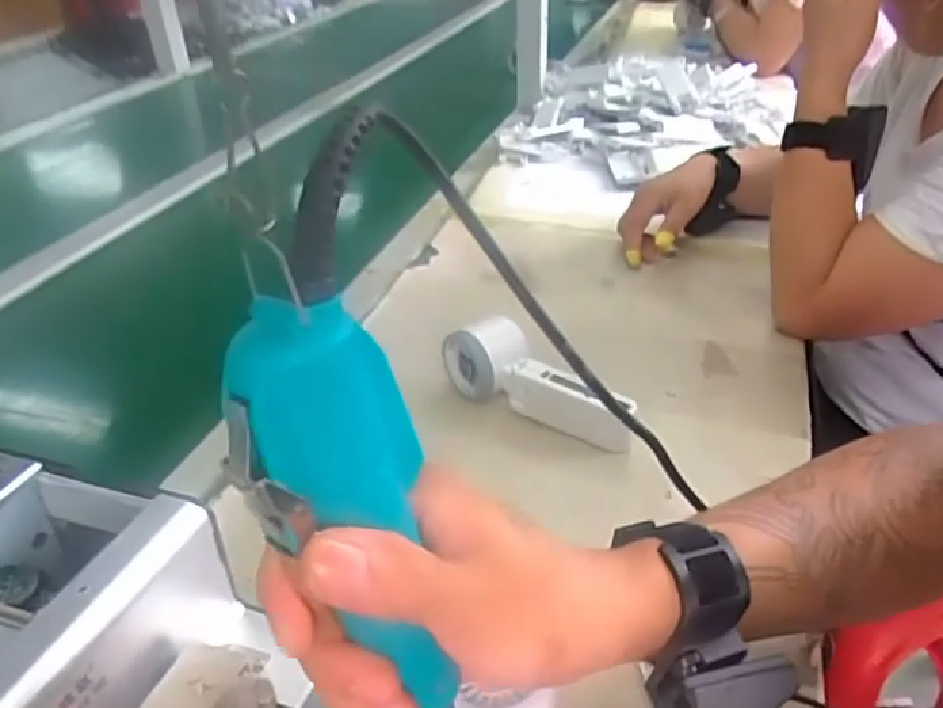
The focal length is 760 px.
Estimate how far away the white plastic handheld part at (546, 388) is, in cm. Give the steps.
Opposite edges: (471, 323), (624, 453)
Physical size ≈ 15.6 cm
Size in pixels = √((624 − 471)² + (453 − 323)²) = 201 px
Distance from the camera = focal length × physical size / size in pixels = 760 × 15.6 / 201 = 59.0 cm
